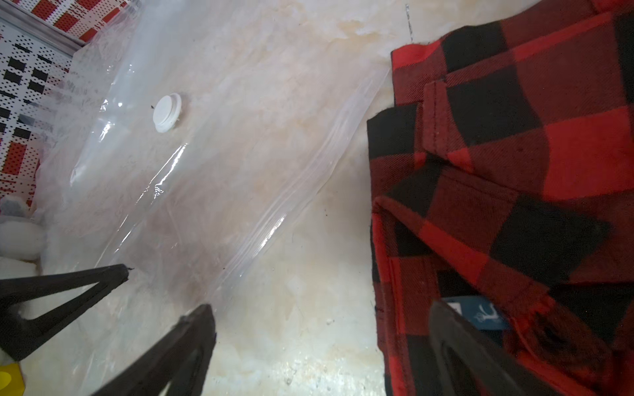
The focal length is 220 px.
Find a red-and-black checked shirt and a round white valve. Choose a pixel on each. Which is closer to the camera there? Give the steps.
Red-and-black checked shirt: at (503, 142), depth ≈ 12.3 cm
Round white valve: at (166, 114), depth ≈ 31.7 cm
Compare the depths: 12.3 < 31.7
Answer: red-and-black checked shirt
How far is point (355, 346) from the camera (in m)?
0.163
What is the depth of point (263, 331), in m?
0.195
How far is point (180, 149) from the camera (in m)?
0.299
